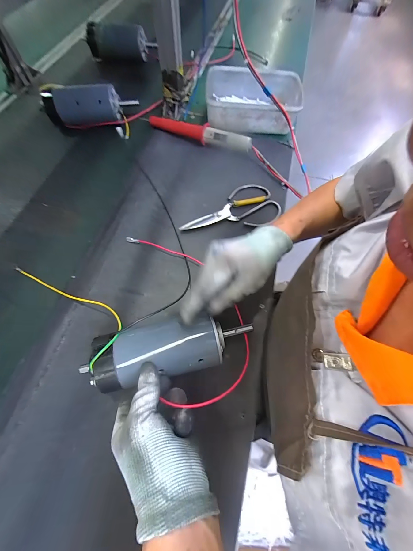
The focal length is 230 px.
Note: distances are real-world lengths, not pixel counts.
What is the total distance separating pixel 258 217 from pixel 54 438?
1.548 feet

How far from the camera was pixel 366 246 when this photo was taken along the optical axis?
0.20 metres

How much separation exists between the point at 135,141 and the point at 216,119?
0.20 m

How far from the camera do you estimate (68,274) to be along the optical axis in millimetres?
391

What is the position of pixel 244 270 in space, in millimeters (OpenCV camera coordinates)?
(43, -6, 259)

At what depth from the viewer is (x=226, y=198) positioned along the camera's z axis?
0.47 metres

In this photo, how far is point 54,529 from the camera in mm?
261

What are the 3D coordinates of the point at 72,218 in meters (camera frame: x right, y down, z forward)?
(-0.272, -0.114, 0.456)

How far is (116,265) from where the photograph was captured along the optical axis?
40.1 centimetres

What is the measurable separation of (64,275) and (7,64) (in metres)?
0.66

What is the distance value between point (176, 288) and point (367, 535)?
31.9cm

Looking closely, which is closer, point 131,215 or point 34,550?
point 34,550

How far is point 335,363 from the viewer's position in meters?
0.17

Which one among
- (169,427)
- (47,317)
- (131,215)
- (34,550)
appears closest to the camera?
(169,427)

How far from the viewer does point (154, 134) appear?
0.56 meters

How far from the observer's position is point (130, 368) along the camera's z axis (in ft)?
0.90

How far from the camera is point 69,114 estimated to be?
539 mm

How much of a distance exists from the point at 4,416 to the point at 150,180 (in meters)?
0.46

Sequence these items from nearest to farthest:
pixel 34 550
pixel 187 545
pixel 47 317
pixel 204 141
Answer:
pixel 187 545 → pixel 34 550 → pixel 47 317 → pixel 204 141

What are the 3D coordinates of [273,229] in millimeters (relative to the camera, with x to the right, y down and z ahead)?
(84, -58, 285)

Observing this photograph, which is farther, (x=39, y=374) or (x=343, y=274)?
(x=39, y=374)

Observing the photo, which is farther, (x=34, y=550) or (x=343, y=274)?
(x=34, y=550)

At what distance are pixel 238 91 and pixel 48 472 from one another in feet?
2.79
